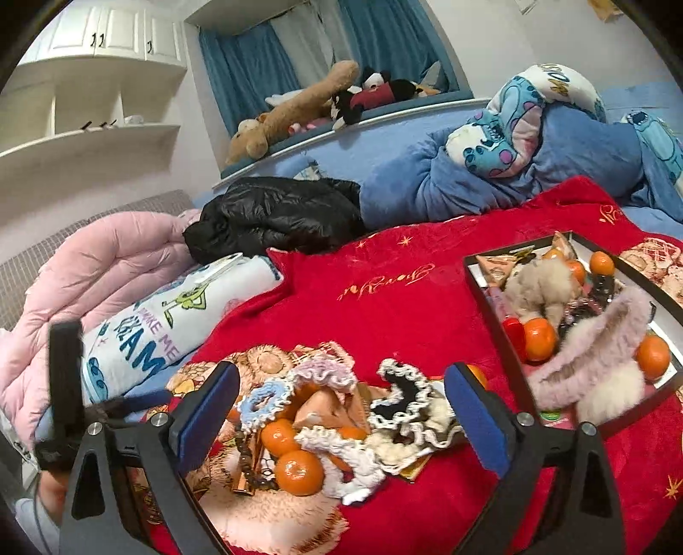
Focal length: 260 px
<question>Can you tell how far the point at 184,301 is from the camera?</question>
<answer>The depth is 479 millimetres.</answer>
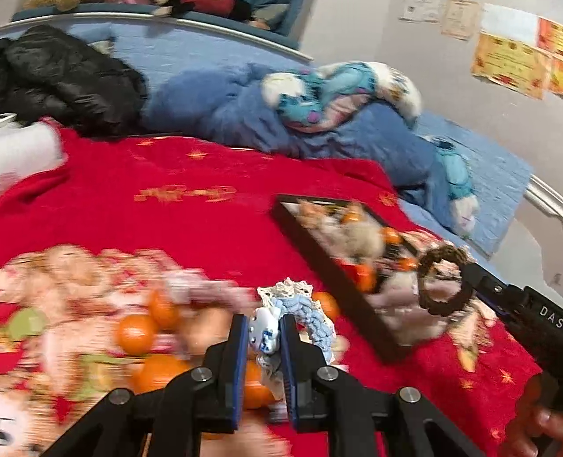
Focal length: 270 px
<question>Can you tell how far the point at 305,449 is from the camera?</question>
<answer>The depth is 151 millimetres.</answer>
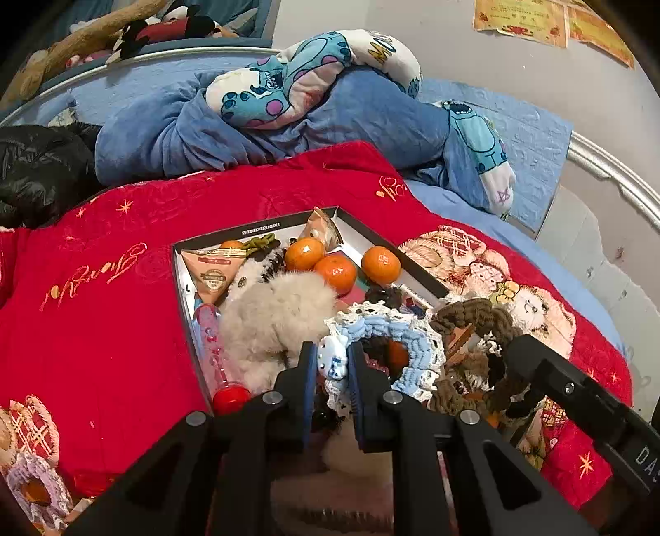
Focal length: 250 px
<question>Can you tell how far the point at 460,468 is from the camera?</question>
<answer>The depth is 50 millimetres.</answer>
